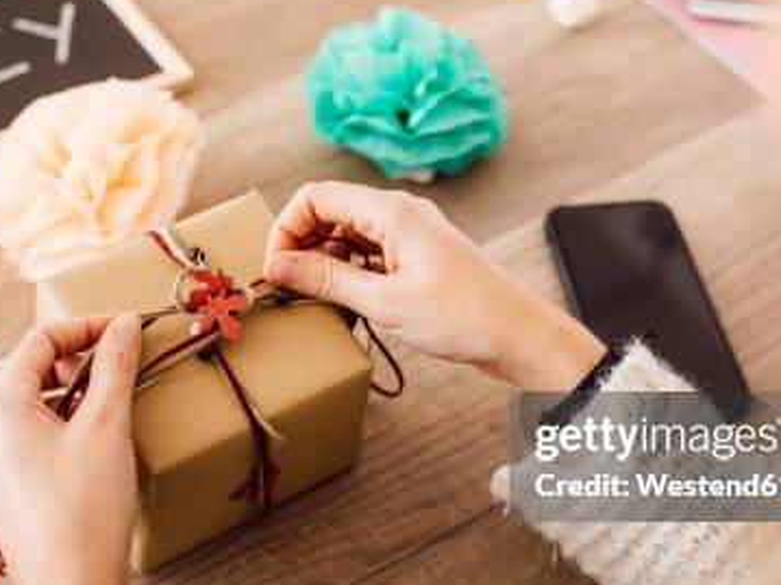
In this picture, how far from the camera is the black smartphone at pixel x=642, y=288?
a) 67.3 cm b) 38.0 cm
a)
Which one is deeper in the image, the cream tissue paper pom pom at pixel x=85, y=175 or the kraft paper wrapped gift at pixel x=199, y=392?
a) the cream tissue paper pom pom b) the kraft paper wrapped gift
a)
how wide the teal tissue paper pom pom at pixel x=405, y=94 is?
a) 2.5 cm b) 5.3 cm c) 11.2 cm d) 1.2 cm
c)
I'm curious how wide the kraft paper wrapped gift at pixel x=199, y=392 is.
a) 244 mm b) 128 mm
b)
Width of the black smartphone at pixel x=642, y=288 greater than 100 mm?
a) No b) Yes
a)
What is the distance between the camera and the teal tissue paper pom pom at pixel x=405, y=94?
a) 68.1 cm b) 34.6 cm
a)
